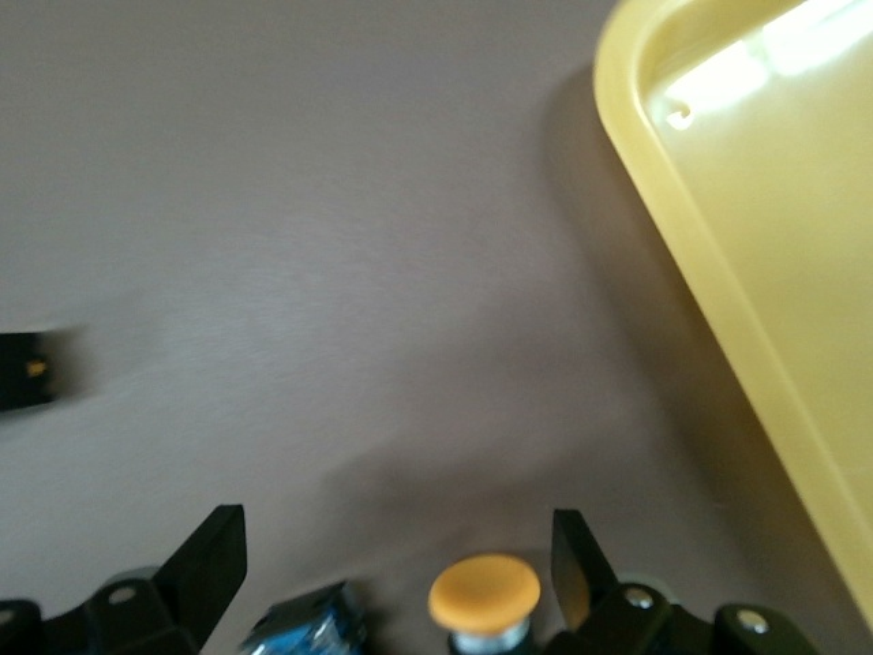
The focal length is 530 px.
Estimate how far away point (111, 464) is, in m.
0.210
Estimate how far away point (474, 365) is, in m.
0.201
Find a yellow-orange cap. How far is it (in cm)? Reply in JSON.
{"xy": [483, 594], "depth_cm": 18.1}
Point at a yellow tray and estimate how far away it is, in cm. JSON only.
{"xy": [734, 103], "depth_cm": 19.3}
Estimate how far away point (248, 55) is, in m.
0.205
